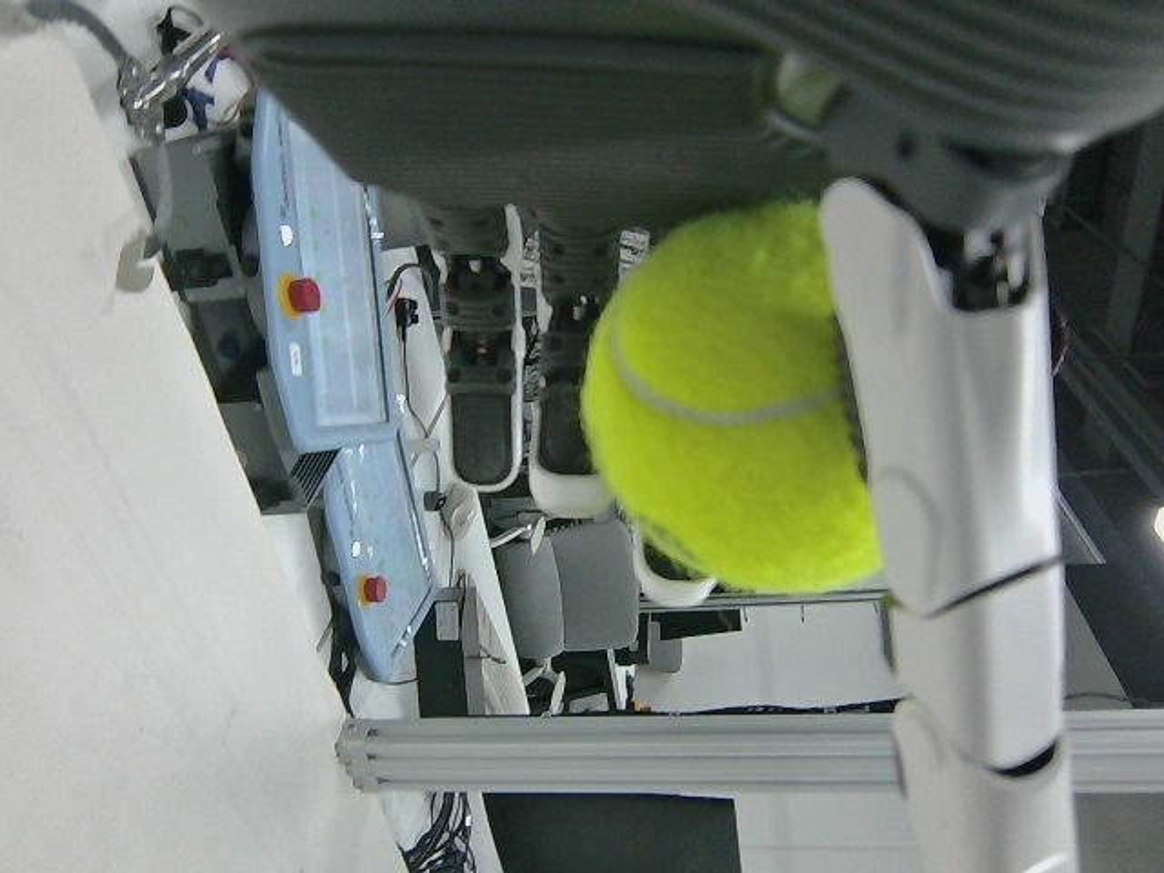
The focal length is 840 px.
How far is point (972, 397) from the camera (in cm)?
7.3
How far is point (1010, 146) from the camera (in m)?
0.061
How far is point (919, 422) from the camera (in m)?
0.076
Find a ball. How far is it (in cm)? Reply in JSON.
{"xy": [713, 404], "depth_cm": 10.2}
